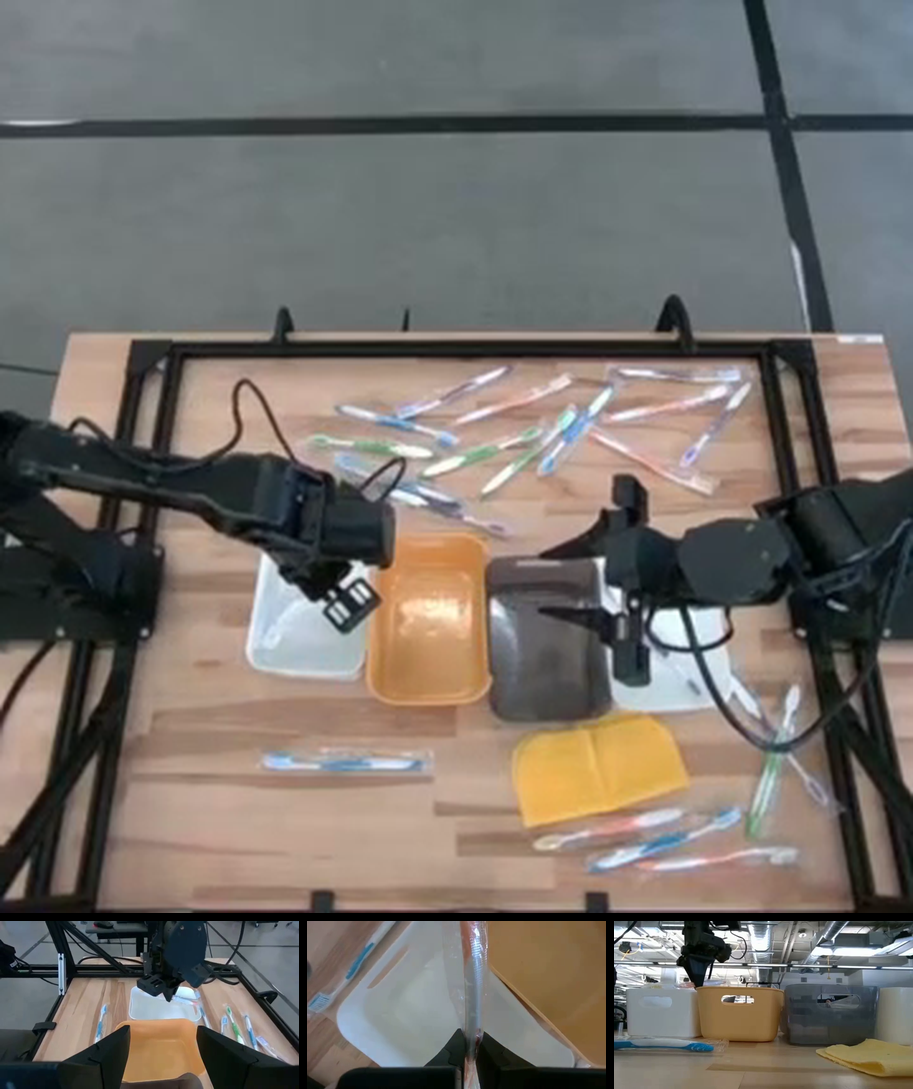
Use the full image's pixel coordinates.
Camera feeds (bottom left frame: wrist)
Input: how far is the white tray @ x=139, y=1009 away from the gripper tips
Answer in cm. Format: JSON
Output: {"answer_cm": 40.1}
